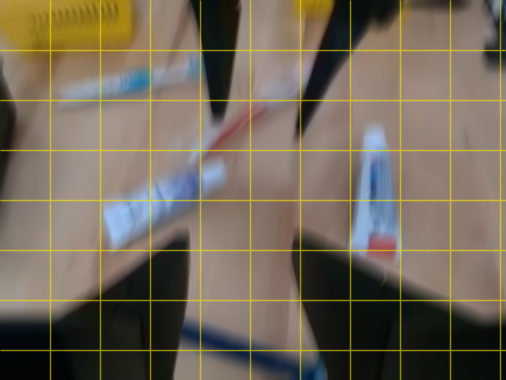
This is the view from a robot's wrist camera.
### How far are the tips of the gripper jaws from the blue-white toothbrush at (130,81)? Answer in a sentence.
It measures 26.7 cm.

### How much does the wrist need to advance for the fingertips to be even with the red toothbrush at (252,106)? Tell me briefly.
Approx. 21.6 cm.

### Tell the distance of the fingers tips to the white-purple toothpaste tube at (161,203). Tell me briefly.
About 15.2 cm.

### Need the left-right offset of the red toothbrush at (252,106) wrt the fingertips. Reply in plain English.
2.5 cm to the right to line up with the red toothbrush at (252,106).

